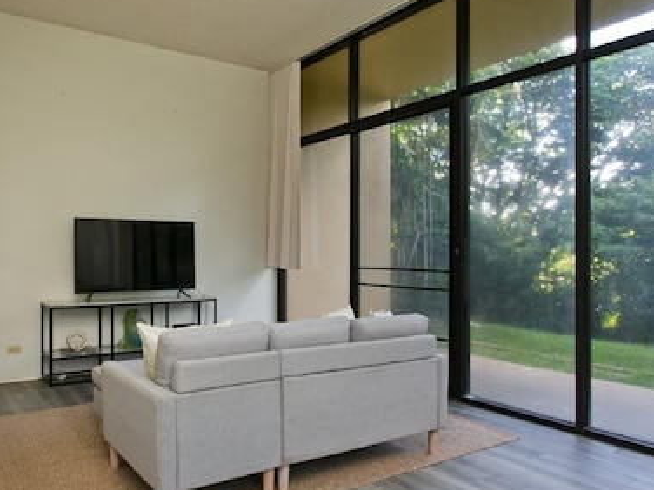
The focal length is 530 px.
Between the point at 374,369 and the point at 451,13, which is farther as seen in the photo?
the point at 451,13

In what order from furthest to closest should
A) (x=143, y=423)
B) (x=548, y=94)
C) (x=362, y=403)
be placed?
(x=548, y=94) → (x=362, y=403) → (x=143, y=423)

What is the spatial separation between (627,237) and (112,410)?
319 centimetres

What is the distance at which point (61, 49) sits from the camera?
477 centimetres

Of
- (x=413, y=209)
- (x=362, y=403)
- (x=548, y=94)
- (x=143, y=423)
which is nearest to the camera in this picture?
(x=143, y=423)

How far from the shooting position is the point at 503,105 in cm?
417

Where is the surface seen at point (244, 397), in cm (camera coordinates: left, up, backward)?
(39, -70, -239)

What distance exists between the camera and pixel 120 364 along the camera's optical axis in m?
2.81

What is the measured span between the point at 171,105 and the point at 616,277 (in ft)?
14.1

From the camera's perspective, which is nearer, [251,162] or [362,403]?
[362,403]

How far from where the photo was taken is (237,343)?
96.4 inches

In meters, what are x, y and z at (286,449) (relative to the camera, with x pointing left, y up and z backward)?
(0.21, -0.99, -2.54)

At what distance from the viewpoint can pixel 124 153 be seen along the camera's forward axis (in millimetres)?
5155

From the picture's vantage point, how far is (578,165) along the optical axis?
3.73m

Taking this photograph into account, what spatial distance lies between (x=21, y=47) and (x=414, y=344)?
4.28 metres

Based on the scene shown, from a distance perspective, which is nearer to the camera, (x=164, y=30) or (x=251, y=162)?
(x=164, y=30)

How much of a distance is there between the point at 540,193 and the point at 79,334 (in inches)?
160

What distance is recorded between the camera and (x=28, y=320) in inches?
177

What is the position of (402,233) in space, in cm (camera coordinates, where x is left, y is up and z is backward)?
(-64, 9, -488)

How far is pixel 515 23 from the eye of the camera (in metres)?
4.11

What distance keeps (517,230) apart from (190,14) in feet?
10.9

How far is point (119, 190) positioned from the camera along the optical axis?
511 cm

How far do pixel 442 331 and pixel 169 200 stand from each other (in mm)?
3014
